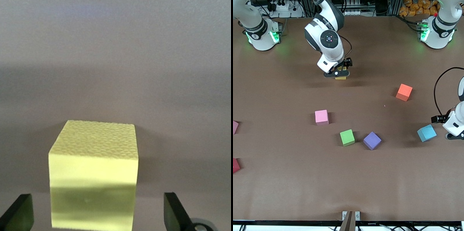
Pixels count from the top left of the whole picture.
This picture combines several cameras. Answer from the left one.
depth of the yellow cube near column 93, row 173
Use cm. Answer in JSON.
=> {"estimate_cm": 13.3}
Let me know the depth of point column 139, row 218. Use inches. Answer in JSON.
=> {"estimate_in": 8.7}
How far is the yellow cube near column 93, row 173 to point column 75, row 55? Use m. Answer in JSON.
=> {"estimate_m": 0.092}
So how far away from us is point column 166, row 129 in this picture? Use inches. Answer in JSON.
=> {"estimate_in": 7.5}
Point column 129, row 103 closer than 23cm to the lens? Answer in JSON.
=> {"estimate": true}
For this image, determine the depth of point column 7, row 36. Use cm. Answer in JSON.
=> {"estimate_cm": 16.9}
